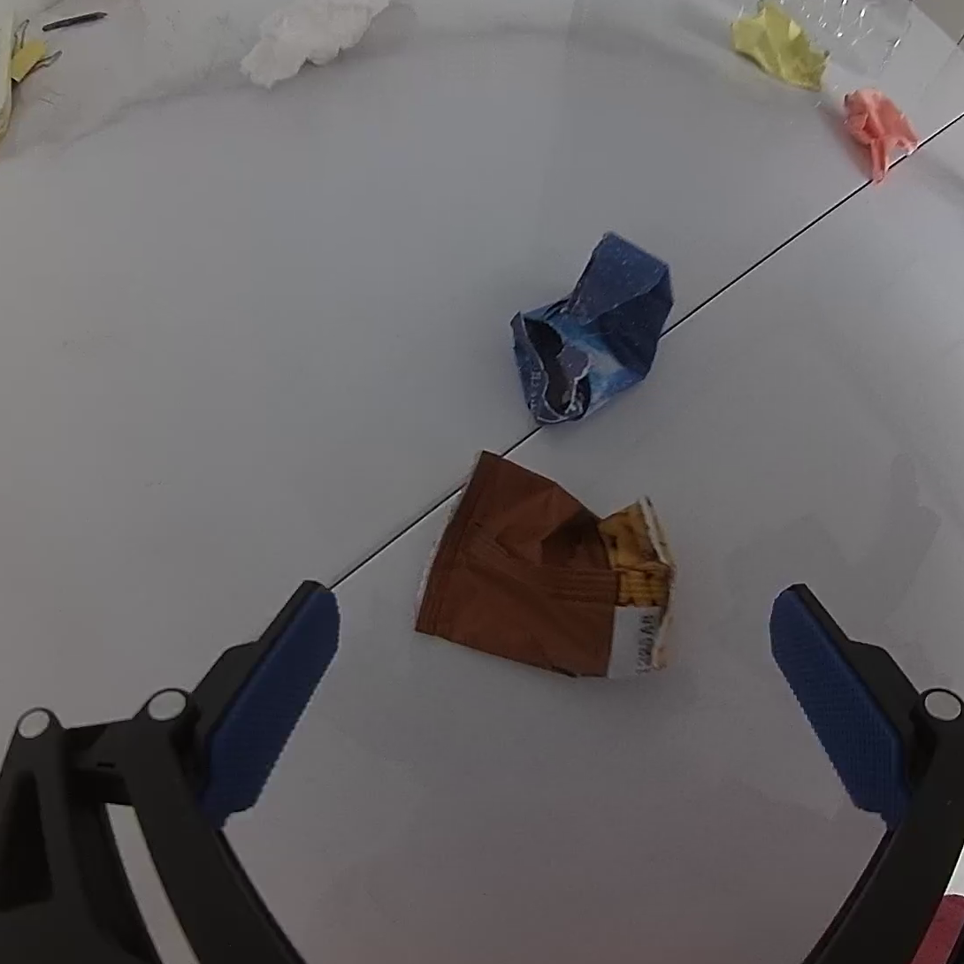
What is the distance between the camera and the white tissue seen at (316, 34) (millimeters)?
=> It's 186 millimeters away.
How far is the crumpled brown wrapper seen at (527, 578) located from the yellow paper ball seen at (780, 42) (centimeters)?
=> Straight line: 30.6 centimeters.
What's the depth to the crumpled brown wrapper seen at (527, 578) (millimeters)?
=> It's 131 millimeters away.
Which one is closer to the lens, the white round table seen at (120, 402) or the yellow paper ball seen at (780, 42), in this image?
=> The nearer one is the white round table.
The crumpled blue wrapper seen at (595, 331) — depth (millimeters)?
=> The depth is 151 millimeters.
